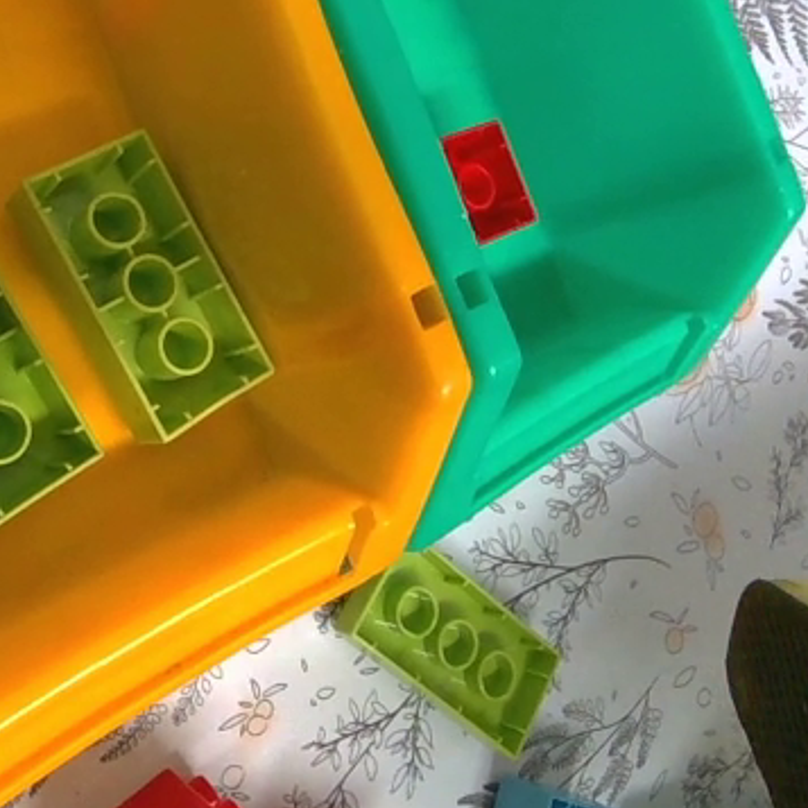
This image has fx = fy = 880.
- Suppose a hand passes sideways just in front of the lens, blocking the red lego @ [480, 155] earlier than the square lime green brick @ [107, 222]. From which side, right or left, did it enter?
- right
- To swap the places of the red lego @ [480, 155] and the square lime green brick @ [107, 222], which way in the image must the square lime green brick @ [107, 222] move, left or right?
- right
